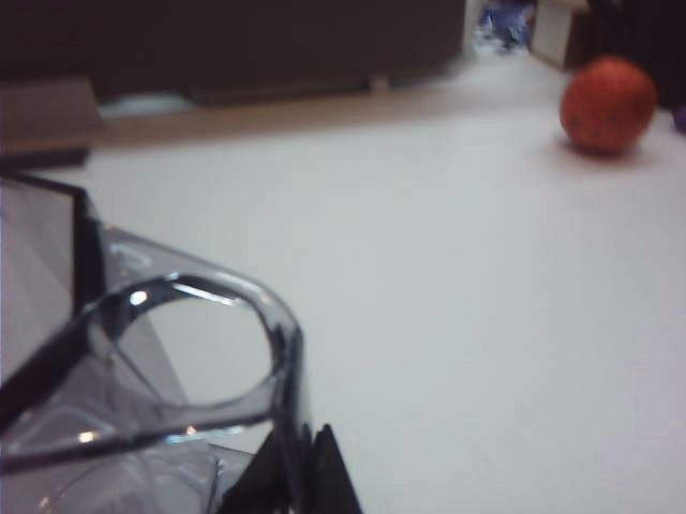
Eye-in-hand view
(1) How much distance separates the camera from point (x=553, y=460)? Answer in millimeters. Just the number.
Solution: 210
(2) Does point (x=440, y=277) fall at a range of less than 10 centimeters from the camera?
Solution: no
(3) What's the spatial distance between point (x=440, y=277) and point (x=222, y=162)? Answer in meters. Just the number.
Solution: 0.254
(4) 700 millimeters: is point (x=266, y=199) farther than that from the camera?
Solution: no
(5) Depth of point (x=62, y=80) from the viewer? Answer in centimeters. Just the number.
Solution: 50.1
